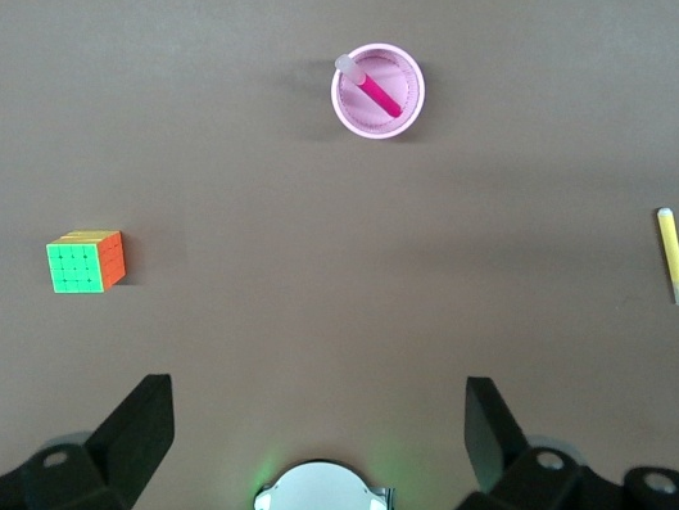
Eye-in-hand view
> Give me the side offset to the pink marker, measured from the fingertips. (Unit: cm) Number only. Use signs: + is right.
0.5
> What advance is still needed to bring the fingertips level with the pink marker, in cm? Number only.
31.3
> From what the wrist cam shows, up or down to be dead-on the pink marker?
up
